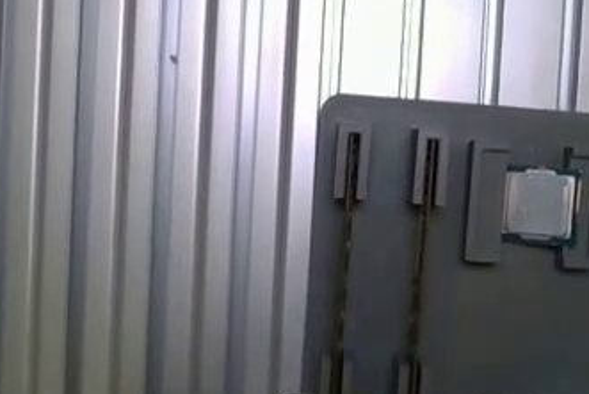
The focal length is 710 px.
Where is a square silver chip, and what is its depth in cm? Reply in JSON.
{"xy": [543, 205], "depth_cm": 33.5}
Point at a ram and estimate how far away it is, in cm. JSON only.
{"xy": [340, 282], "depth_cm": 34.1}
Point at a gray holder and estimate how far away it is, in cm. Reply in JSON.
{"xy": [486, 336], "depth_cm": 34.4}
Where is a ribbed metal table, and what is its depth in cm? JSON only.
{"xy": [95, 209], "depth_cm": 34.4}
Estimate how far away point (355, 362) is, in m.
0.343
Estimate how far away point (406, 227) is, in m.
0.341
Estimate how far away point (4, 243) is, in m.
0.344
